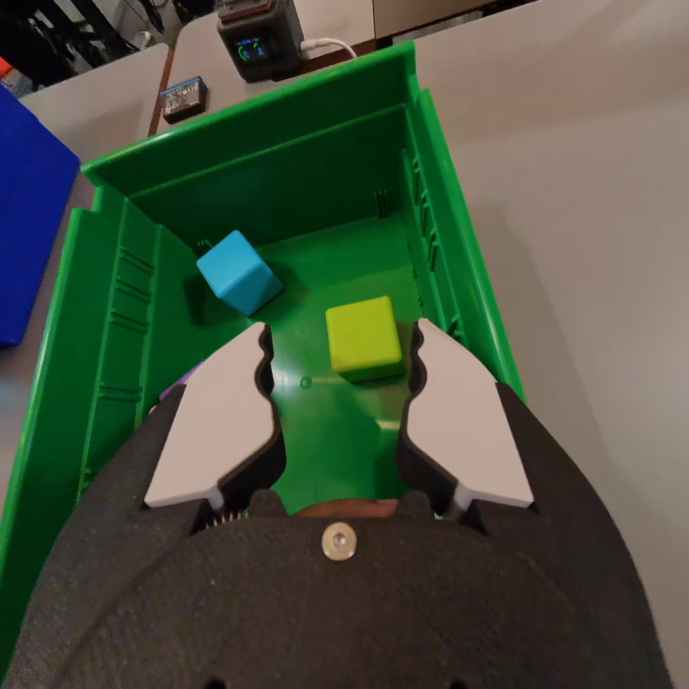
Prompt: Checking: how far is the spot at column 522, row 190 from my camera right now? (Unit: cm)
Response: 21.9 cm

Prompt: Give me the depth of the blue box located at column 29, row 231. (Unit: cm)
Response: 32.8 cm

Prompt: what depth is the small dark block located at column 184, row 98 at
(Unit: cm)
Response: 33.7 cm

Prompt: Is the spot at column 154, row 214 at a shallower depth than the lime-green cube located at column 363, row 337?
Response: nope

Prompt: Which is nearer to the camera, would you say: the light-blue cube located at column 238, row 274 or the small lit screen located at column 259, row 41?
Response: the light-blue cube

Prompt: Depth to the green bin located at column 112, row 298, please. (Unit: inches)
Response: 7.2 in

